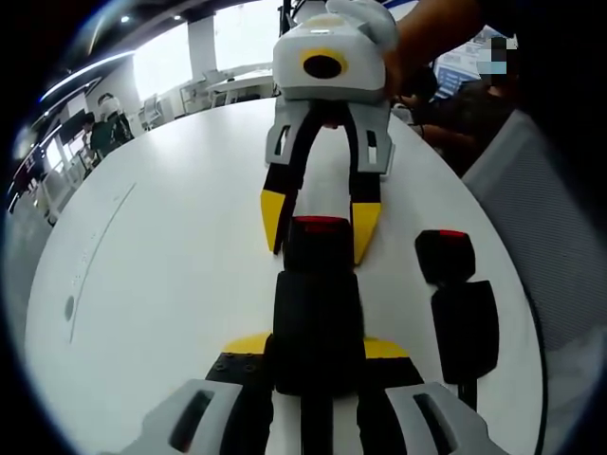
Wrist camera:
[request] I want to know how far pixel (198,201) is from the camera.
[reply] In this image, the depth of pixel (198,201) is roughly 20.7 cm.
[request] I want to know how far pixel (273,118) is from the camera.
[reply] In this image, the depth of pixel (273,118) is roughly 37.0 cm.
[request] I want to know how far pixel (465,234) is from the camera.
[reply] In this image, the depth of pixel (465,234) is roughly 14.0 cm.
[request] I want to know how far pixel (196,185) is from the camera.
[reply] In this image, the depth of pixel (196,185) is roughly 22.7 cm.
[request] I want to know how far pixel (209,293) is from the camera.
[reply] In this image, the depth of pixel (209,293) is roughly 14.1 cm.
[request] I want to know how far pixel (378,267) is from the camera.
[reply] In this image, the depth of pixel (378,267) is roughly 15.7 cm.
